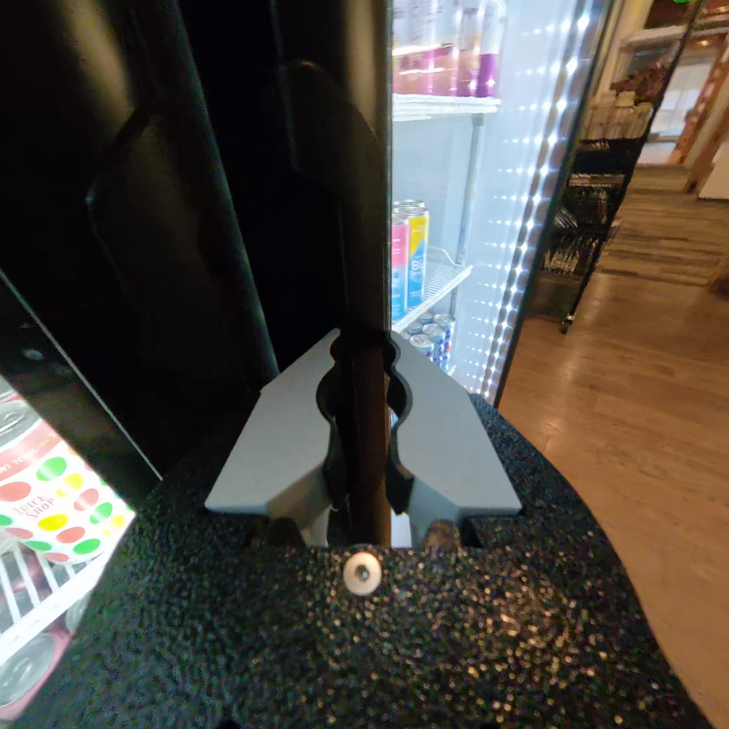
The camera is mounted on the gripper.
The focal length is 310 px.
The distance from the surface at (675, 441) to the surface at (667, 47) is 1873 millimeters.
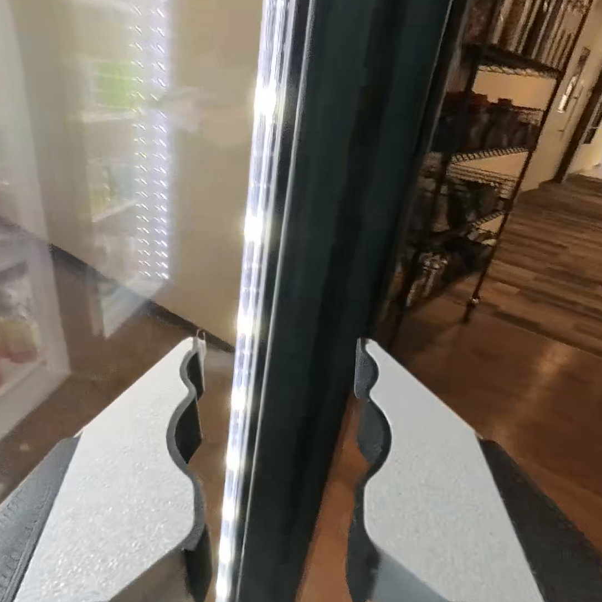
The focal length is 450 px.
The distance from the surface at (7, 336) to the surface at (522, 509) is 642 millimeters.
